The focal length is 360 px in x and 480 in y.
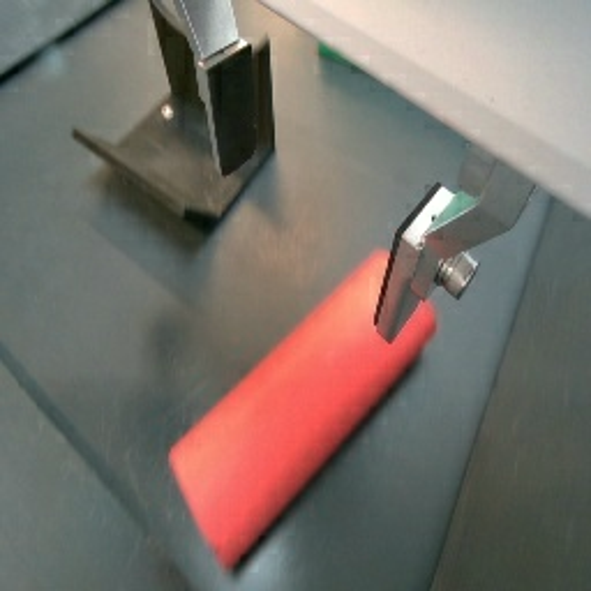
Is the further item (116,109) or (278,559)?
(116,109)

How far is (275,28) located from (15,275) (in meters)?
0.317

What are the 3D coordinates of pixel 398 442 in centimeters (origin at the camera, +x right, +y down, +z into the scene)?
(6.3, 6.4, 20.8)

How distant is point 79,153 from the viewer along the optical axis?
32.6 centimetres

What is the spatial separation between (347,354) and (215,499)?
8.4 cm

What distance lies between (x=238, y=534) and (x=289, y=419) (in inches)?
1.80

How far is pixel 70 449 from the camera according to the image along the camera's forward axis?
20.1cm

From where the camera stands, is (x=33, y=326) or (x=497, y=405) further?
(x=33, y=326)

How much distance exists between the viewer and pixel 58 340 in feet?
0.802

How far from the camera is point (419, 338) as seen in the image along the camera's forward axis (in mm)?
207

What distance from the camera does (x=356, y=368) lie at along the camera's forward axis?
7.50 inches

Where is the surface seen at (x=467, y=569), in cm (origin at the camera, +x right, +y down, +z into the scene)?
(8.2, 9.4, 16.3)

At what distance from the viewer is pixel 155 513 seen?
197 mm

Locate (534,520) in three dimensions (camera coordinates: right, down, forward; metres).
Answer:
(0.107, 0.074, 0.156)

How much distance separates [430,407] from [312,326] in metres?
0.082

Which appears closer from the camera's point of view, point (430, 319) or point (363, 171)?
point (430, 319)

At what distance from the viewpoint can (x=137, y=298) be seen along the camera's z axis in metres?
0.257

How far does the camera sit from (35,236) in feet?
0.936

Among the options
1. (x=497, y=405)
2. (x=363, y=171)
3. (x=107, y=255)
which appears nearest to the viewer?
(x=497, y=405)

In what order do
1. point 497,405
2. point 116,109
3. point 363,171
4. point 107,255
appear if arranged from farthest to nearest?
point 116,109
point 363,171
point 107,255
point 497,405

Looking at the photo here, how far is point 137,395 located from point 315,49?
0.314 metres

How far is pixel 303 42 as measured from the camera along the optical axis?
1.271ft

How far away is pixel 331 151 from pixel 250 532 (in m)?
0.236
